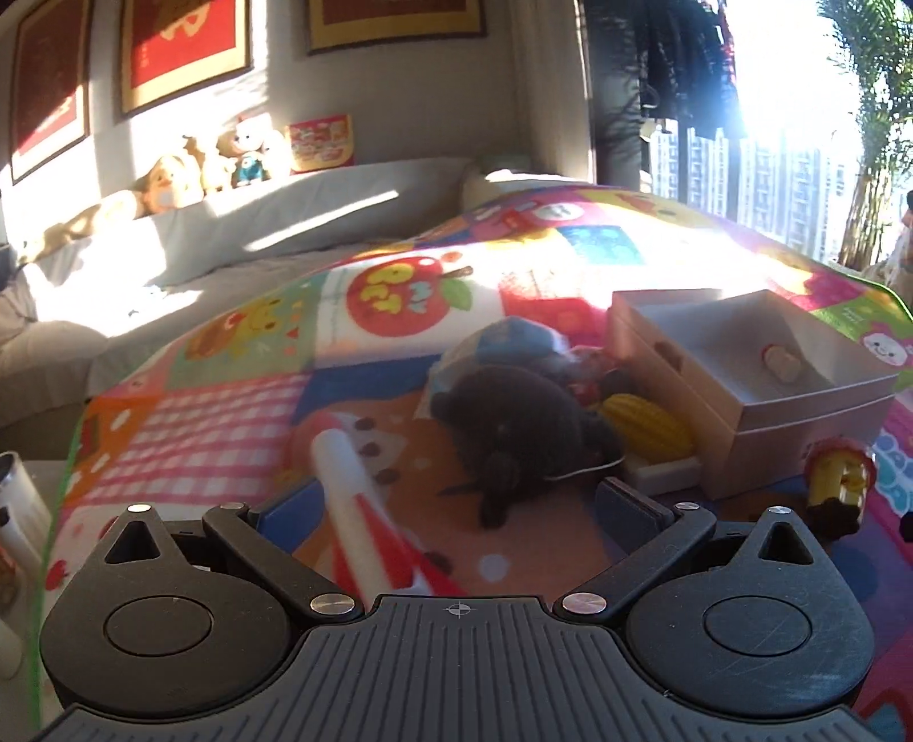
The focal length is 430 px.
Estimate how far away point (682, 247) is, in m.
0.496
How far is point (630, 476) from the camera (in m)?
0.229
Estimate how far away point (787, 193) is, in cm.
194.4
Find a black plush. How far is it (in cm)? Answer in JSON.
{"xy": [518, 431], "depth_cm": 21.5}
